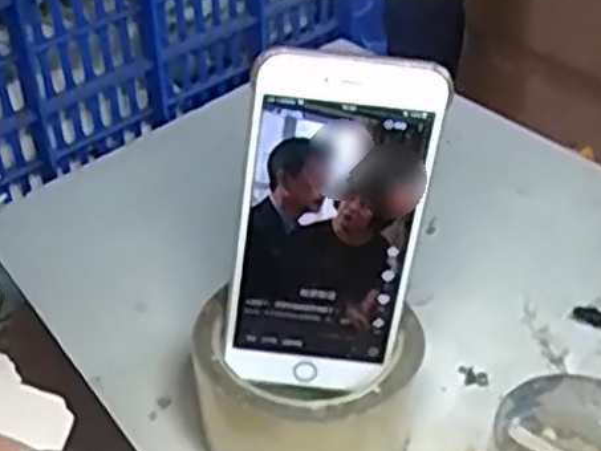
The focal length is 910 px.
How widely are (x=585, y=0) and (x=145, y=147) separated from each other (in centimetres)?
115.7

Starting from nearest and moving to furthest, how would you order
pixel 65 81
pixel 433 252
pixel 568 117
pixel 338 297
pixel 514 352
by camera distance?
pixel 338 297, pixel 514 352, pixel 433 252, pixel 65 81, pixel 568 117

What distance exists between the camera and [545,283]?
20.86 inches

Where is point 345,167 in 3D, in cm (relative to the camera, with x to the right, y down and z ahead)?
(1.8, -2.4, 38.1)

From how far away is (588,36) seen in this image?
1.60m

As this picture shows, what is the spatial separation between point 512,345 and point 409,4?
3.946ft

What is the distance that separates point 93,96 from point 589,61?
1196 mm

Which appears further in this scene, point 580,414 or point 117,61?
point 117,61

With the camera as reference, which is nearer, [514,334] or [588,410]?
[588,410]

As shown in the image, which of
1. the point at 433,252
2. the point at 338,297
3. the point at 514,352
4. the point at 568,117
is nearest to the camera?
the point at 338,297

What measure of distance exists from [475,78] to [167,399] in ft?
4.56

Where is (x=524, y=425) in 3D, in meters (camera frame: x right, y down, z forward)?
(0.100, 0.090, 0.426)

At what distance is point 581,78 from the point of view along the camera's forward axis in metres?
1.66

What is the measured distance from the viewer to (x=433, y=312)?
1.671 ft

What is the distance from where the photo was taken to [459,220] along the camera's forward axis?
0.56 m

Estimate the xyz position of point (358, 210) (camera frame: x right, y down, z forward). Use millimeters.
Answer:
(24, -7, 390)

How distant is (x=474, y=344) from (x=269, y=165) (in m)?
0.18

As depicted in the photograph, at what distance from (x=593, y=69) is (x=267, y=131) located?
1.38m

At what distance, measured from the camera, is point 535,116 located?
173.6cm

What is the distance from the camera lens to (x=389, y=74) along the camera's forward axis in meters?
0.37

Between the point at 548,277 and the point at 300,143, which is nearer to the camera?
the point at 300,143

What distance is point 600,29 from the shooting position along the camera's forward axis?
1575 mm

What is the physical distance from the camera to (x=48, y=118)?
0.60 meters
